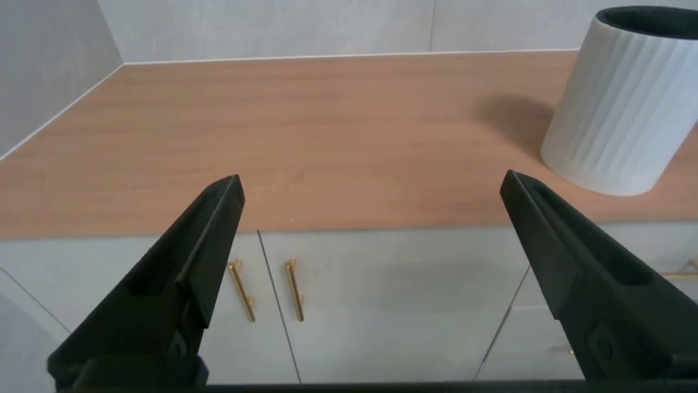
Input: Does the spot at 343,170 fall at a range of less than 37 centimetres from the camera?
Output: Nope.
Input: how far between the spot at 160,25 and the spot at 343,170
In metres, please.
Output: 0.666 metres.
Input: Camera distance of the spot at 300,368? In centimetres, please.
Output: 81.1 centimetres.
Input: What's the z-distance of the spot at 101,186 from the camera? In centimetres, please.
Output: 50.7 centimetres.
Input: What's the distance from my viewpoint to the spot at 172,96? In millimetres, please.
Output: 733 millimetres.
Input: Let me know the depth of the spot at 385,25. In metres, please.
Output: 0.858 metres.
